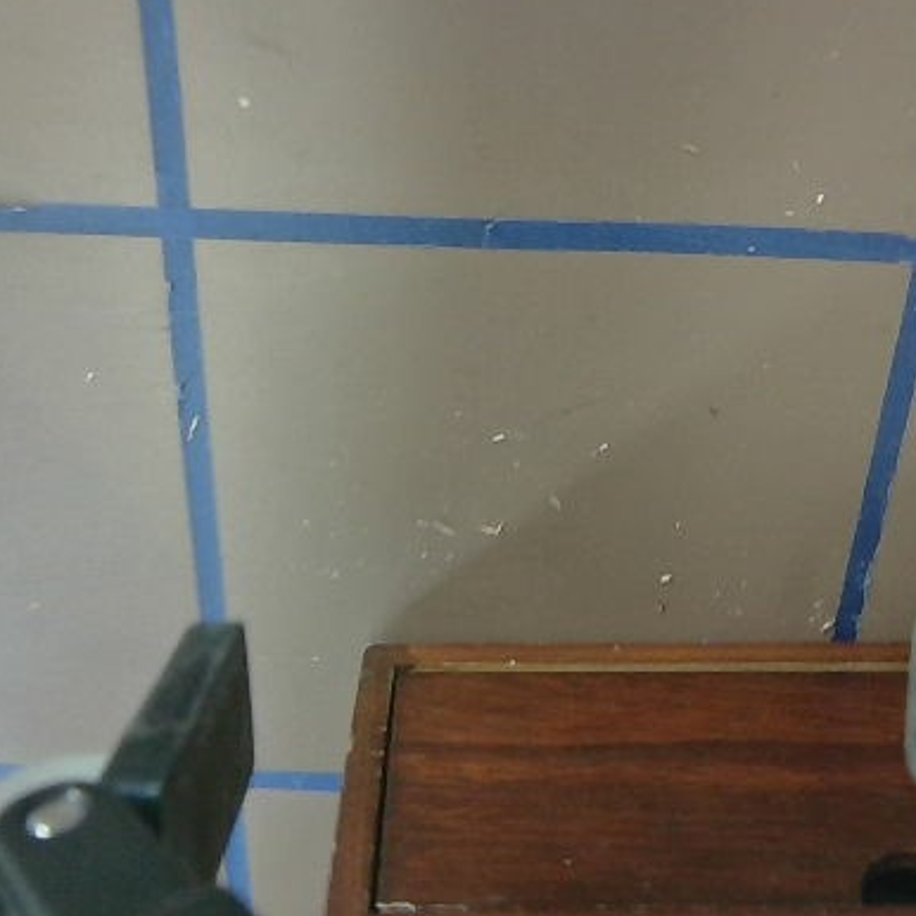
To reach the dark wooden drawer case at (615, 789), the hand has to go right.
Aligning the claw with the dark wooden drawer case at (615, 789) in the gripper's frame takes 0.021 metres right and 0.129 metres down.
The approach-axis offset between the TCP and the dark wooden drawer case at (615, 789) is 0.163 metres.
